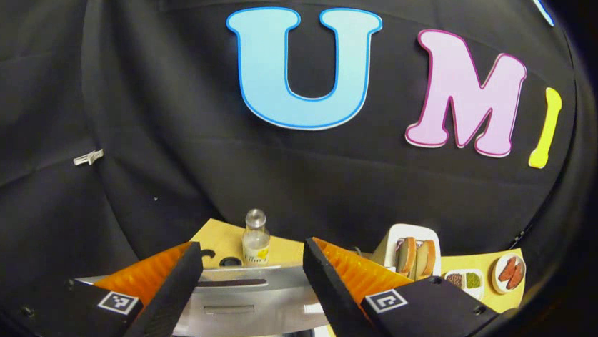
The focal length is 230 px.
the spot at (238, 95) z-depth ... 481 millimetres
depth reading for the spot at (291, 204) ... 587 millimetres
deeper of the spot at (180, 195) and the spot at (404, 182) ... the spot at (180, 195)
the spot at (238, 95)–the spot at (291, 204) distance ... 333 millimetres
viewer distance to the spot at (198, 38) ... 421 millimetres
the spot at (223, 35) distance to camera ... 415 millimetres
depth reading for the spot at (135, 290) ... 75 millimetres
